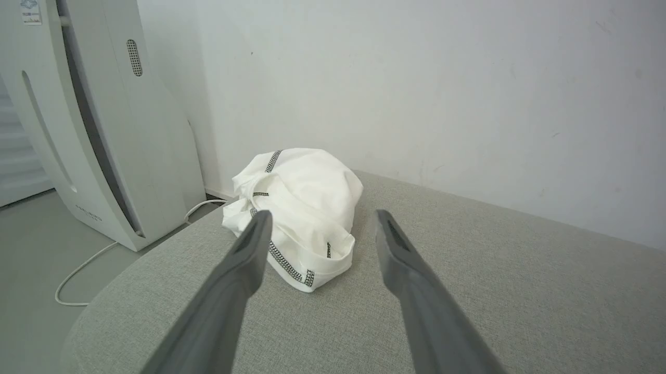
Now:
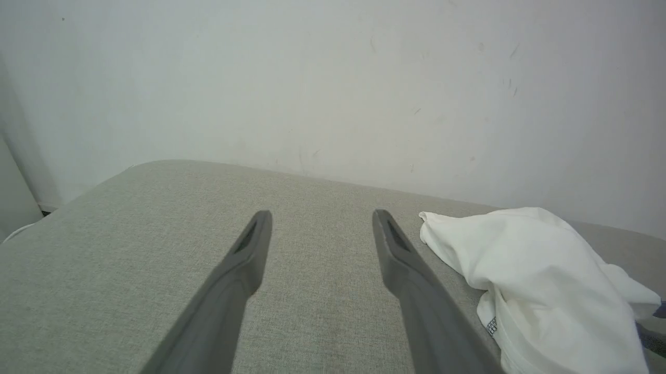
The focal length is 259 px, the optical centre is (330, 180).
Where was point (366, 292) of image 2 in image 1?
[508, 290]
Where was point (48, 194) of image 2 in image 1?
[213, 180]
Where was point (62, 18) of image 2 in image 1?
[249, 51]
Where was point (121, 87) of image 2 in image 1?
[282, 103]
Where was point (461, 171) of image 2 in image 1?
[603, 201]
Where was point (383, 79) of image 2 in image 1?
[518, 101]
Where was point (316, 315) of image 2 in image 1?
[465, 296]
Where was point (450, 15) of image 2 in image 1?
[602, 38]
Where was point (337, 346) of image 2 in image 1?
[486, 323]
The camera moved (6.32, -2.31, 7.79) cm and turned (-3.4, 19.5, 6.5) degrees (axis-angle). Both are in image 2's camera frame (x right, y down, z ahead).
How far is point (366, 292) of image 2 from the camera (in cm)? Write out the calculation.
In image 1: (508, 290)
Lens distortion: small
Corrected for the turn = (508, 290) rotated by (3.4, -19.5, -6.5) degrees = (406, 245)
Parallax in y = 245 - 292 = -47 px
Pixels from centre = 245 - 180 = 65 px
Depth = (focal length × move down - pixels from centre × move ahead) / parallax = (259 × (-2.31) - 65 × 7.79) / (-47) = (-598.29 - 506.35) / (-47) = -1104.64 / (-47) = 23.5 cm
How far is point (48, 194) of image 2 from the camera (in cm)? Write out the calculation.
In image 1: (213, 180)
Lens distortion: too large to triangulate
Depth ≈ 73.9 cm
